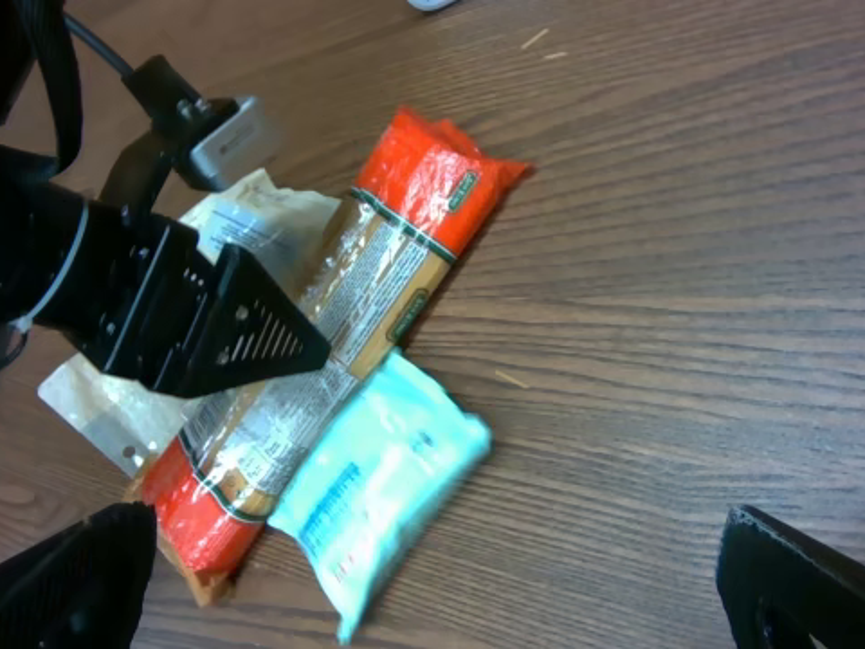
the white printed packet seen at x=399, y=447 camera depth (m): 0.29
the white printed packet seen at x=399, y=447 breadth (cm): 7
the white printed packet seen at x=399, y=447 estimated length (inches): 4
